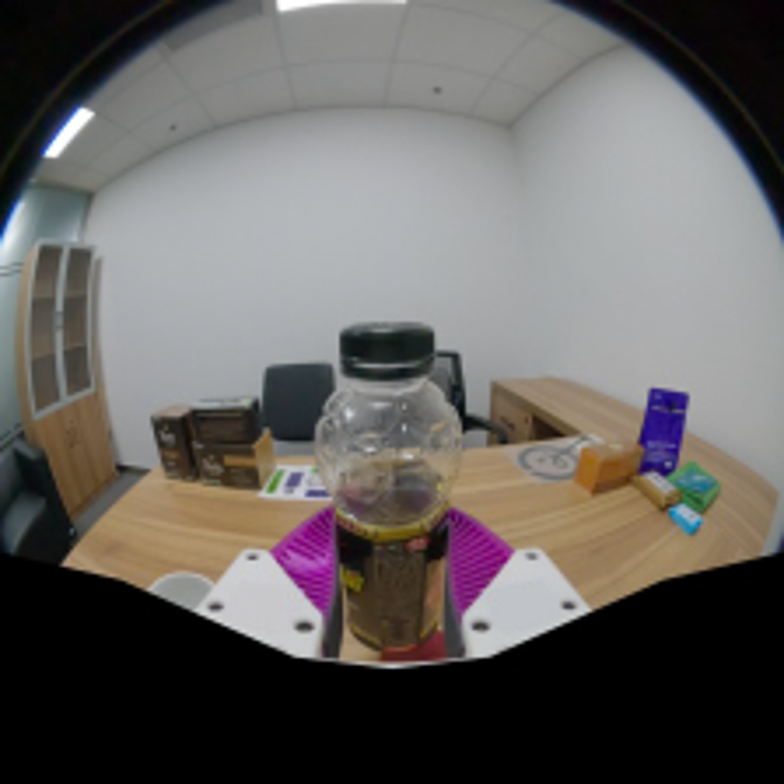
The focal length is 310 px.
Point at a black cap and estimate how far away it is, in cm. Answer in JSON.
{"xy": [372, 348], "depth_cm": 9.3}
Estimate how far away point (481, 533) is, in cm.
10.6
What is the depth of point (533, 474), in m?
0.58
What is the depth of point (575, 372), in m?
1.42
